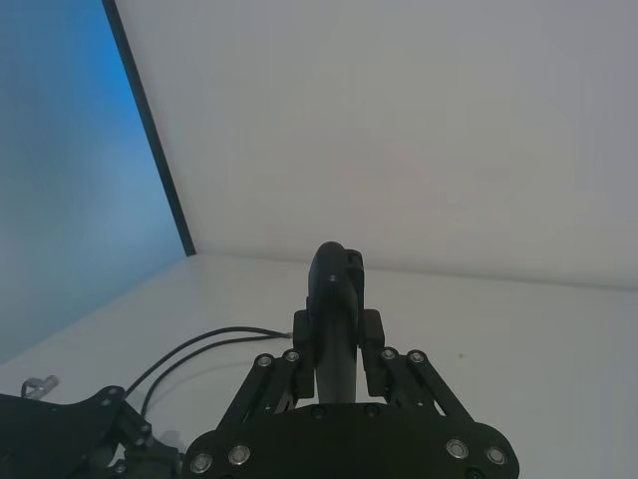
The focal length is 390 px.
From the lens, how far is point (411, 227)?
0.67 m

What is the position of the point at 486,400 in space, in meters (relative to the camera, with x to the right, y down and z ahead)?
(0.173, 0.168, 0.406)

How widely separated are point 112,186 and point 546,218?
30.54 inches

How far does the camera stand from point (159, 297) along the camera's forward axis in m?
0.71

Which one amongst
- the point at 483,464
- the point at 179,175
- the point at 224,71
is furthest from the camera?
the point at 179,175

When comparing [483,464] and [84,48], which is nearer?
[483,464]

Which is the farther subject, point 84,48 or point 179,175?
point 179,175

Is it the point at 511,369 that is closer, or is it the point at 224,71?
the point at 511,369

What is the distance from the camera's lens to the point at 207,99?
0.72 m

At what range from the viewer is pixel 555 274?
1.960ft

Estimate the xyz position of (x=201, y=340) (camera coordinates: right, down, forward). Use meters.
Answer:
(-0.177, 0.150, 0.580)

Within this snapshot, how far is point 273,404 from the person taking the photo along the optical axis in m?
0.13

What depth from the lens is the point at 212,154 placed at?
77.2 cm

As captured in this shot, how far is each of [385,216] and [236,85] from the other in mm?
343

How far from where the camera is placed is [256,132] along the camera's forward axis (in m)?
0.70

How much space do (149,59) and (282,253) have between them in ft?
1.47

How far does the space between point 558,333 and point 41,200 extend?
2.744ft

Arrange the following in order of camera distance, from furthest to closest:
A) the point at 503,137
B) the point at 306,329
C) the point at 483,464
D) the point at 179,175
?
1. the point at 179,175
2. the point at 503,137
3. the point at 306,329
4. the point at 483,464

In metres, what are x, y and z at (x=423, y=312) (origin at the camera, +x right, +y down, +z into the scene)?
(0.145, 0.104, 0.555)

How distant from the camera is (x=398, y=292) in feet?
2.00

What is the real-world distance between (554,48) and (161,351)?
0.66 metres

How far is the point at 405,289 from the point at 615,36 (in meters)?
0.41

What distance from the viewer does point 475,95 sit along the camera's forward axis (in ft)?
1.74
